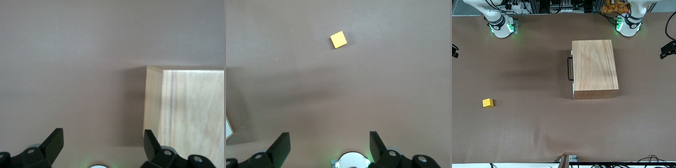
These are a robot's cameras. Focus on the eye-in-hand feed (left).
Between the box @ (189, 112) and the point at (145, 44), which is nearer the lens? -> the box @ (189, 112)
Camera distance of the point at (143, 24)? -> Maybe 583 millimetres.
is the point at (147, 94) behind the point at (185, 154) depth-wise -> Yep
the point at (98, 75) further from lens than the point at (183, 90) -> Yep
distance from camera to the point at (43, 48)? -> The point at (43, 48) sits about 605 millimetres away.
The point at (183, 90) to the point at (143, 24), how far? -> 329 millimetres
